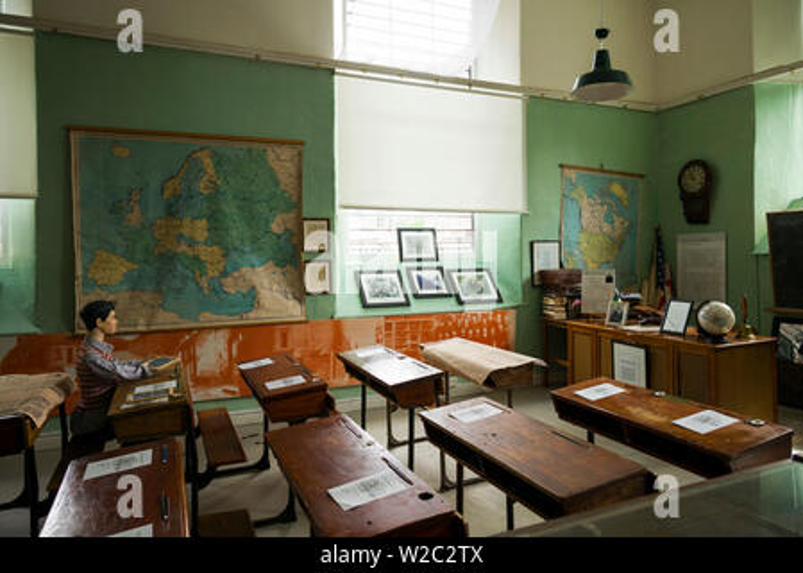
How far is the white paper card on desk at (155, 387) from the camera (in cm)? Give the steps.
Opposite edges: (132, 392), (177, 385)
Actual span ~ 26.7 cm
Apparent span = sqrt((177 - 132)**2 + (392 - 385)**2) = 46 px
Focal length ~ 490 px
Distance from the camera = focal length * actual span / apparent span = 490 * 26.7 / 46 = 284.4 cm
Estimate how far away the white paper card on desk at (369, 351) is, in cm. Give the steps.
Opposite edges: (354, 354), (386, 348)
Actual span ~ 26.7 cm
Apparent span = sqrt((386 - 354)**2 + (354 - 348)**2) = 33 px
Distance from the camera = focal length * actual span / apparent span = 490 * 26.7 / 33 = 396.5 cm
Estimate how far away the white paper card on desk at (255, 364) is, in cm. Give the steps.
Opposite edges: (237, 368), (273, 360)
Actual span ~ 27.8 cm
Apparent span = sqrt((273 - 237)**2 + (368 - 360)**2) = 37 px
Distance from the camera = focal length * actual span / apparent span = 490 * 27.8 / 37 = 368.2 cm
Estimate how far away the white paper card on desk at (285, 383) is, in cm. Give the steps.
Opposite edges: (264, 386), (305, 378)
Actual span ~ 26.6 cm
Apparent span = sqrt((305 - 264)**2 + (386 - 378)**2) = 42 px
Distance from the camera = focal length * actual span / apparent span = 490 * 26.6 / 42 = 310.3 cm
